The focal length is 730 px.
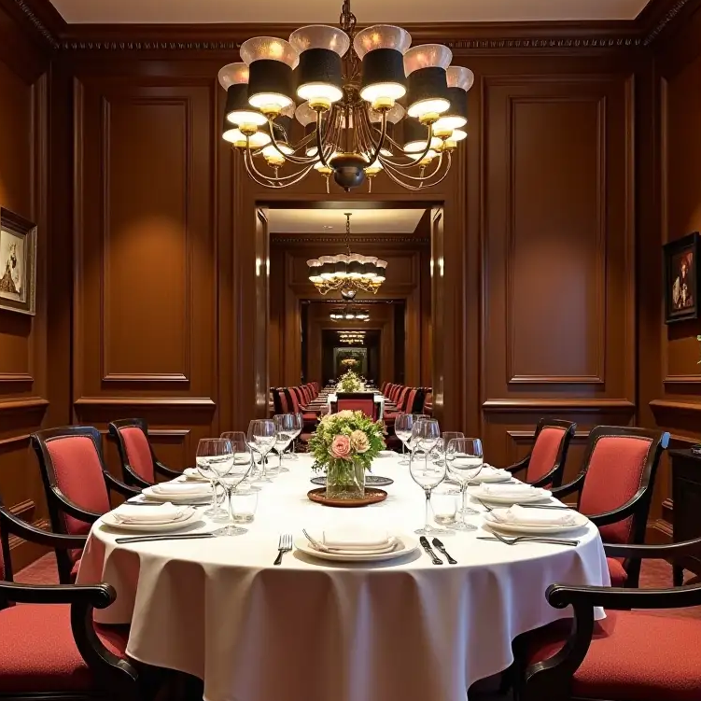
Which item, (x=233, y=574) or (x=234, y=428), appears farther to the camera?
(x=234, y=428)

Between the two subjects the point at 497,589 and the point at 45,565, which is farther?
the point at 45,565

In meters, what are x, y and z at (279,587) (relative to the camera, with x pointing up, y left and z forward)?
(-0.53, 0.16, 1.61)

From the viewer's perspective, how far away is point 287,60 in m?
2.96

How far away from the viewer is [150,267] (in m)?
5.10

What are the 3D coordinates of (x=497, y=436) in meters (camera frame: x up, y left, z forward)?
(-0.59, -1.00, 5.02)

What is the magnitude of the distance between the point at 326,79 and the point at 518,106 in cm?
274

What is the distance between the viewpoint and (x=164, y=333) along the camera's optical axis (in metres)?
5.09

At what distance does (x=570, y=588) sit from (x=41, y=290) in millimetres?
4368

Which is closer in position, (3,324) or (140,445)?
(140,445)

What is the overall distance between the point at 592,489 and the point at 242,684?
1.81m

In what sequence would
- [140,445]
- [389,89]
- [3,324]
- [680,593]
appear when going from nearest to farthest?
[680,593], [389,89], [140,445], [3,324]

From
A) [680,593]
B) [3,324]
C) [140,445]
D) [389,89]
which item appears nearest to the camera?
[680,593]

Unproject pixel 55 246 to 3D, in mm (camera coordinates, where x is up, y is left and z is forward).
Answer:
(710, 2034, 5078)

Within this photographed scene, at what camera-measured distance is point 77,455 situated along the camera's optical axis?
284 cm

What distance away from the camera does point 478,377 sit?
16.6 feet

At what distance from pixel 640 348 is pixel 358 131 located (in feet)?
8.86

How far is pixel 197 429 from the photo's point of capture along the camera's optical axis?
5050 mm

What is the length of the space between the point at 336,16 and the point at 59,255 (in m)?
2.45

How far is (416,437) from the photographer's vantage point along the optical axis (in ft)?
7.84

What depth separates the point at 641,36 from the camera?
16.5 feet

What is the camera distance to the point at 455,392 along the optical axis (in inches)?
199

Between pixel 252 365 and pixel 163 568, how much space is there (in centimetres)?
342
